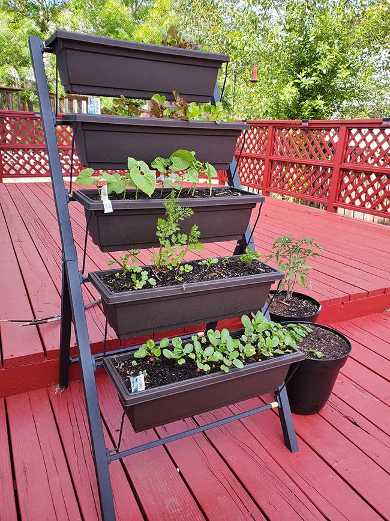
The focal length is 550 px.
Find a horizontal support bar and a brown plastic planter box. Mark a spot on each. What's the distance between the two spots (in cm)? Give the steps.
Horizontal support bar: pixel (191, 431), depth ≈ 171.5 cm
Brown plastic planter box: pixel (198, 391), depth ≈ 169.5 cm
Offset in the image plane ≈ 13.2 cm
Depth offset = 171.5 − 169.5 = 2.0 cm
Total distance = √(offset in the image plane² + depth offset²) = √(13.2² + 2.0²) = 13.4 cm
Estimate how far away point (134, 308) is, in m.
1.68
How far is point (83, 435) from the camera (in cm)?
191.0
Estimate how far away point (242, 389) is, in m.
1.79
